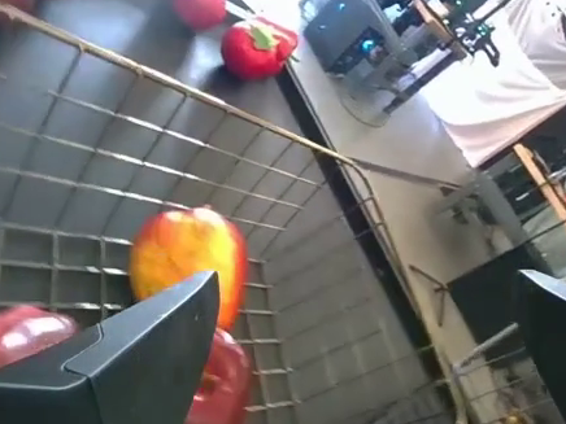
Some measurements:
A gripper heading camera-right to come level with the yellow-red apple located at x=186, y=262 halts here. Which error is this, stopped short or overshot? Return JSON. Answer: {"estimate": "overshot"}
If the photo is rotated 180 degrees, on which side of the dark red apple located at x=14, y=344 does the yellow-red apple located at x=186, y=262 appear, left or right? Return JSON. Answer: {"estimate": "left"}
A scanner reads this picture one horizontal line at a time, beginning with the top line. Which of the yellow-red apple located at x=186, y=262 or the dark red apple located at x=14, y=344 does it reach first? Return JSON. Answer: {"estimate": "the yellow-red apple"}
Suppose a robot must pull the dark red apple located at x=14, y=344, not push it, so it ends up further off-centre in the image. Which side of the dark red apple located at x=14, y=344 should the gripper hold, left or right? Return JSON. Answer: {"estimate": "left"}
